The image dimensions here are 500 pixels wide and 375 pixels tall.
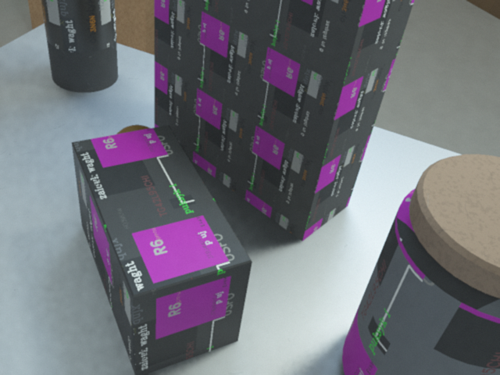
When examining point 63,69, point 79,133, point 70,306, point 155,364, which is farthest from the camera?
point 63,69

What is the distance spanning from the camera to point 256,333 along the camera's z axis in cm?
32.7

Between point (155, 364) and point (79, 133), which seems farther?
point (79, 133)

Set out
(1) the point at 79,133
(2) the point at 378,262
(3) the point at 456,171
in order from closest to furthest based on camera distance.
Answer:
1. (3) the point at 456,171
2. (2) the point at 378,262
3. (1) the point at 79,133

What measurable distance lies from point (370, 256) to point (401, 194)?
0.079 meters

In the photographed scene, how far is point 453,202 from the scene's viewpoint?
0.752ft

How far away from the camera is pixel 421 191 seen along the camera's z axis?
0.233 metres

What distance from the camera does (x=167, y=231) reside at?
0.925 ft

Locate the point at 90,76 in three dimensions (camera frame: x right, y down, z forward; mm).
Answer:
(-141, -98, 486)

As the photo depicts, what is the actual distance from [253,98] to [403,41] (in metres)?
2.682

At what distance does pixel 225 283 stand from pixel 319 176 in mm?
106

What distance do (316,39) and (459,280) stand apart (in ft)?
0.503

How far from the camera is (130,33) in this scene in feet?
7.242

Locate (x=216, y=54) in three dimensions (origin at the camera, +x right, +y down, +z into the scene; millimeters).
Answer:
(-23, -88, 365)

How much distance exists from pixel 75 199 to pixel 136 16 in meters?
1.906

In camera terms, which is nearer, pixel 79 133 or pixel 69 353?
pixel 69 353

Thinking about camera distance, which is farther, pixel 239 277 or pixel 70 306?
pixel 70 306

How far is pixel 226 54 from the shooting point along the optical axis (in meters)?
0.358

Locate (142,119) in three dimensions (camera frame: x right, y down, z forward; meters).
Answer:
(-0.093, -0.058, 0.475)

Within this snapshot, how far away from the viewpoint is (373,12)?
0.285 m

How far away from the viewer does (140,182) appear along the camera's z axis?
307 mm

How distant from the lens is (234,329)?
1.019 ft

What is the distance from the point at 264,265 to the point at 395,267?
0.138m
